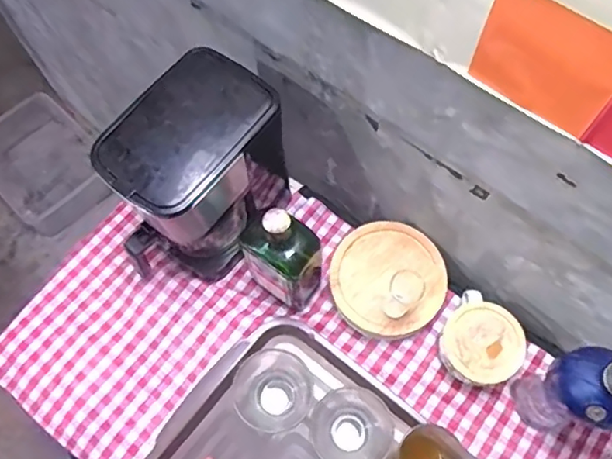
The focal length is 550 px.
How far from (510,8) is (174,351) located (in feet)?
1.899

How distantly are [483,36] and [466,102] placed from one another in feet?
0.263

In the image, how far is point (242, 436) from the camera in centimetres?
70.4

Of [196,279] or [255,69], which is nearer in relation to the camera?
[255,69]

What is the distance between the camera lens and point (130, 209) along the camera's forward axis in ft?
2.706

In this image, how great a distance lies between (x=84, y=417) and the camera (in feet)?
2.343

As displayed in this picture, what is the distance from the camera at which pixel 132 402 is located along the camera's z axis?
0.721 metres

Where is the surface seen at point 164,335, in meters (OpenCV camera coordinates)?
(-0.194, 0.146, 0.754)

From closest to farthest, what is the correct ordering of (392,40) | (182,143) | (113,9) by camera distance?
(392,40), (182,143), (113,9)

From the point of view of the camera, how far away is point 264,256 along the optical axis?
0.647m

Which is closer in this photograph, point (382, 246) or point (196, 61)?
point (196, 61)

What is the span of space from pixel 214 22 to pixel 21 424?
1.151 metres

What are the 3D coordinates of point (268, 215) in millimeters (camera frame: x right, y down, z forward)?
(-40, -15, 587)

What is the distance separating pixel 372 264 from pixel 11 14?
109.2 centimetres

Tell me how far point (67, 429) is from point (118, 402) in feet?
0.231

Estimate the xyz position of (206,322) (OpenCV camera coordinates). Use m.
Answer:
(-0.138, 0.129, 0.761)

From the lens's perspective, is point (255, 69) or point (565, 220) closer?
point (565, 220)

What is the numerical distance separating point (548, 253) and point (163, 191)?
41.6 centimetres

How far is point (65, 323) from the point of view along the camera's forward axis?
0.763 m

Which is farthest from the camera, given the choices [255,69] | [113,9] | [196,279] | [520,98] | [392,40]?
[113,9]

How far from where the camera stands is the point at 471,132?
0.529 m

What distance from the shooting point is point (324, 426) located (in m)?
0.691

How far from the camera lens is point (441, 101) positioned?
0.524 metres
